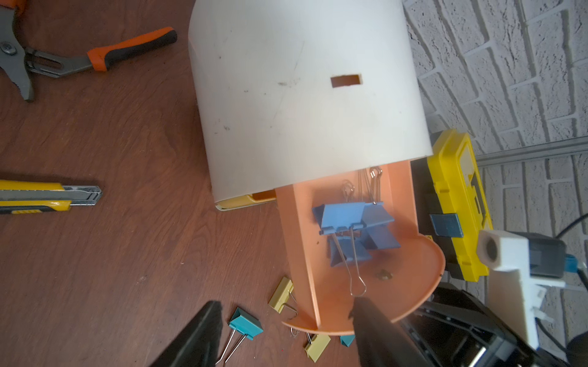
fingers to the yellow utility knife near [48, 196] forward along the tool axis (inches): 4.7
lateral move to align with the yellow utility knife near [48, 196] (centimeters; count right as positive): -24.4
